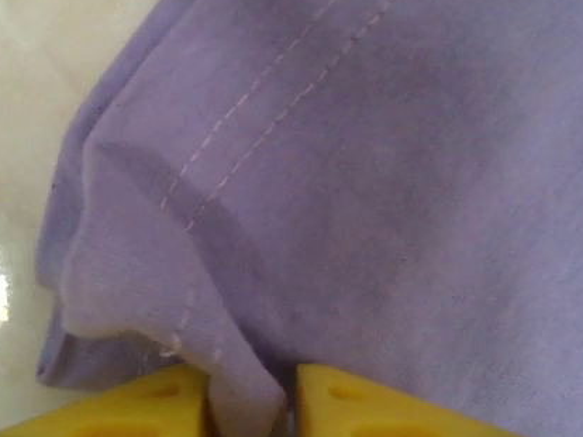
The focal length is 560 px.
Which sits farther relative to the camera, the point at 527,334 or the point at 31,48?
the point at 527,334

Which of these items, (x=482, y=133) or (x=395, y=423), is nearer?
(x=395, y=423)

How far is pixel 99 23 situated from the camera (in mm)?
82

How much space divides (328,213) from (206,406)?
0.037 m

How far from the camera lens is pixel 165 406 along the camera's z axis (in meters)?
0.075

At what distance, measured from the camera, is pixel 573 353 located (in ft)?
0.360

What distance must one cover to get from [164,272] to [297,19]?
45 mm

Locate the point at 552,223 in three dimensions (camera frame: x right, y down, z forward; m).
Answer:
(0.048, 0.001, 0.106)

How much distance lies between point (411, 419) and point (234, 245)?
0.121ft

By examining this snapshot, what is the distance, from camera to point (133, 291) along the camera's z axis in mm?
74

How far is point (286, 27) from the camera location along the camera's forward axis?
0.288ft

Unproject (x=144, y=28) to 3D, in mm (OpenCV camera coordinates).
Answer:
(-23, -29, 82)

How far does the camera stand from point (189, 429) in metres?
0.069

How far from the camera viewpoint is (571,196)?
106 mm

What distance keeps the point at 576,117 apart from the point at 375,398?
0.209ft

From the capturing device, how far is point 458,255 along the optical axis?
0.102 metres

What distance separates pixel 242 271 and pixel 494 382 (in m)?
0.052

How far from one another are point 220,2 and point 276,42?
0.011m

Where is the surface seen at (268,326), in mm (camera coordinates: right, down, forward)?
(-4, 18, 94)

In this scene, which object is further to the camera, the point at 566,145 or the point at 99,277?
the point at 566,145

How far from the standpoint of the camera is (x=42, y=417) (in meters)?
0.070
